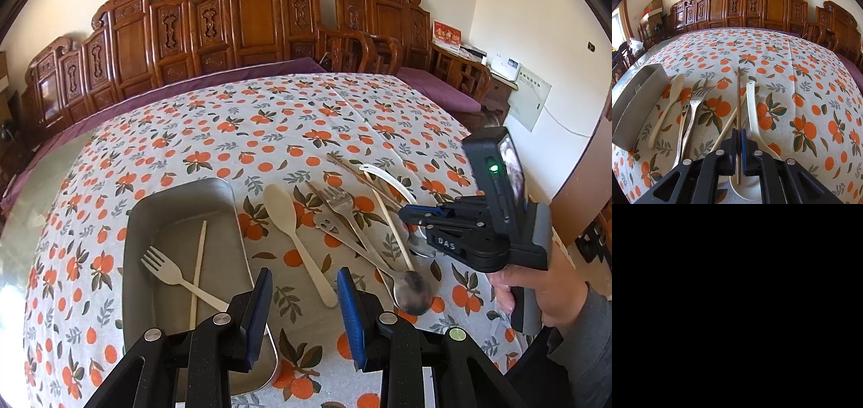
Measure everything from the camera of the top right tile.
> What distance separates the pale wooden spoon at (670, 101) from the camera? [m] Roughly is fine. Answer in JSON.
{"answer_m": 0.17}
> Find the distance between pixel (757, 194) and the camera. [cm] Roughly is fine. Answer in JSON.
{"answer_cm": 8}
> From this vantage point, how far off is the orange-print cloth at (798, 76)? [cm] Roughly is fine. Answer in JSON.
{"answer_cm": 20}
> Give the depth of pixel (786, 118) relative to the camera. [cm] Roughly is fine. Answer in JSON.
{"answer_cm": 14}
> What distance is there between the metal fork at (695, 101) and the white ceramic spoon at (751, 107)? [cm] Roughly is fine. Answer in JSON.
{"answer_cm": 8}
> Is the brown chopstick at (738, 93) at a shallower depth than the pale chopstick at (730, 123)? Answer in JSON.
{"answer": false}
